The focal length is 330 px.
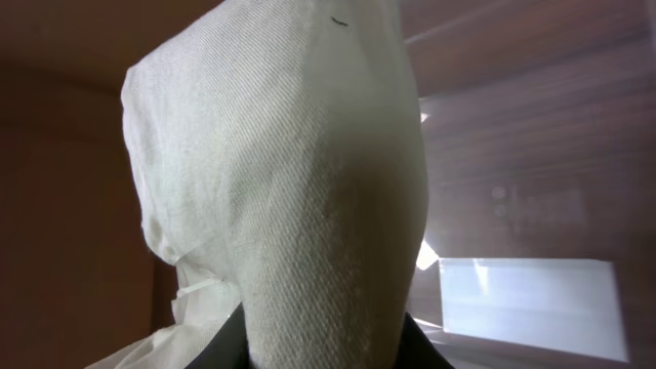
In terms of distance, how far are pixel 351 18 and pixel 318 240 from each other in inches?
2.56

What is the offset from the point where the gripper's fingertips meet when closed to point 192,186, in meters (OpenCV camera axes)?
(-0.041, -0.034, 0.009)

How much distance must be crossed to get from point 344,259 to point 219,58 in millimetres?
71

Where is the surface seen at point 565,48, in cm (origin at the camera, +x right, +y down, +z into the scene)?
(19.2, -10.8, 26.3)

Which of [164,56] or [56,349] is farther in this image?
[56,349]

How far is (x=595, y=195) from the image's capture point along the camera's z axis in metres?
0.242

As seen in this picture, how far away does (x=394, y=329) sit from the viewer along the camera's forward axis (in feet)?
0.223

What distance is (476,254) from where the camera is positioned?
293mm

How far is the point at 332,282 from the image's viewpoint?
0.069 meters

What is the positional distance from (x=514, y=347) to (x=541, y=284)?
5.7 cm

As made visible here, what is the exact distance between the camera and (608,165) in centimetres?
23.9

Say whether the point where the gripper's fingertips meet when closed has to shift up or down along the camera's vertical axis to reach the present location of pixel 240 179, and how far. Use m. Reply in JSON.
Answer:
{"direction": "up", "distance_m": 0.036}

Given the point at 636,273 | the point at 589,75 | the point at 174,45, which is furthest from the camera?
the point at 589,75

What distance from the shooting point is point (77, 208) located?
2.202ft

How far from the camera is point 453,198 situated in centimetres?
31.2

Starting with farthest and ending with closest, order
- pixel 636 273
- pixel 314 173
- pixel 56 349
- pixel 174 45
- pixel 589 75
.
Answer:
pixel 56 349
pixel 589 75
pixel 636 273
pixel 174 45
pixel 314 173

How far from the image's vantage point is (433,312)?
1.021ft

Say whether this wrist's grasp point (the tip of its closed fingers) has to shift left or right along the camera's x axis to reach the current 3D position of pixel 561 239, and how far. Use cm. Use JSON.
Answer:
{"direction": "right", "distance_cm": 18.1}

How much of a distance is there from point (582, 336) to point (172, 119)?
30.0 centimetres

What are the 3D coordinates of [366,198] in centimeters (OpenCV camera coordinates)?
(0.9, 0.3, 7.5)

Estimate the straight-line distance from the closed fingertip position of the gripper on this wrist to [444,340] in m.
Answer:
0.260

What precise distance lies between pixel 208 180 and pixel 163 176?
0.104 ft

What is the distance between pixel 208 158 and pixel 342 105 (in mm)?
42

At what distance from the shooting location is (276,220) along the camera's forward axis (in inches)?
2.94

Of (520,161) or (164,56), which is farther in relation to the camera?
(520,161)

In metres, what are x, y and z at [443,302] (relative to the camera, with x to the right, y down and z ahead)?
(0.109, 0.111, 0.306)

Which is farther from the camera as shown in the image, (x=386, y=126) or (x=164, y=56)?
(x=164, y=56)
